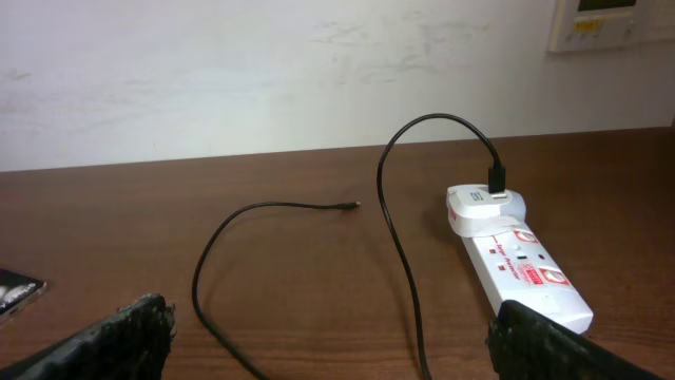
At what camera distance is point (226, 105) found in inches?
23.35

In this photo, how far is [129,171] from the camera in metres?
0.616

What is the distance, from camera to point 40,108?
60.2 cm

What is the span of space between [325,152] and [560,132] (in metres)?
0.415

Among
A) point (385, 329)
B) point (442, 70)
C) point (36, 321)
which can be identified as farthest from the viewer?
point (442, 70)

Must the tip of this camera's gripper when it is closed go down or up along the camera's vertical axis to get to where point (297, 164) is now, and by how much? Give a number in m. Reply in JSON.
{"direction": "up", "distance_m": 0.077}

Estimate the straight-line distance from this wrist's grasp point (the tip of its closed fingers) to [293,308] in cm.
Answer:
23.5

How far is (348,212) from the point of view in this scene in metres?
0.442

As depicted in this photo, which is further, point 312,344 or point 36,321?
point 36,321

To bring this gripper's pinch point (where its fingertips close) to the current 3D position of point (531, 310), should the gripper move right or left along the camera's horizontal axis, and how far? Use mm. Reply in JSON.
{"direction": "right", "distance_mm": 48}

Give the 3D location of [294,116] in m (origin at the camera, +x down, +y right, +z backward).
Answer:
(-0.127, -0.069, -0.600)

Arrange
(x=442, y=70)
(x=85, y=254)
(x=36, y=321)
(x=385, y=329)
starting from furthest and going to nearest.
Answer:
(x=442, y=70)
(x=85, y=254)
(x=36, y=321)
(x=385, y=329)

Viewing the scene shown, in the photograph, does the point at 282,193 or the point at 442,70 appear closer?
the point at 282,193

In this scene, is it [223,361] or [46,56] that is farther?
[46,56]

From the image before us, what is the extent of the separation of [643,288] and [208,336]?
0.384m

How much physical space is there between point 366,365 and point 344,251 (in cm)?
13.5

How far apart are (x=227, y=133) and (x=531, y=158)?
507mm

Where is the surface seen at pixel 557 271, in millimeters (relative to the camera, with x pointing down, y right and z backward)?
(71, 191, -291)

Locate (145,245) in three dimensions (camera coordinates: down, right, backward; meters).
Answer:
(0.069, -0.232, -0.418)

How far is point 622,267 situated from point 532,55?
0.360 m

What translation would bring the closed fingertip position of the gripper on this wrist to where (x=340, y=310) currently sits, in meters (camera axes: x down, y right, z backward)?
(0.074, 0.005, -0.213)

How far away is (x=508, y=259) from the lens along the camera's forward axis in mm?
307

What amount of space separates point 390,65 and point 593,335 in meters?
0.441

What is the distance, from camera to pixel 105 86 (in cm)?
58.1

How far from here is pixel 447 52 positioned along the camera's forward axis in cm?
54.0

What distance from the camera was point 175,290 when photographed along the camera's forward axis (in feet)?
1.136

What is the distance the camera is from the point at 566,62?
54.0 cm
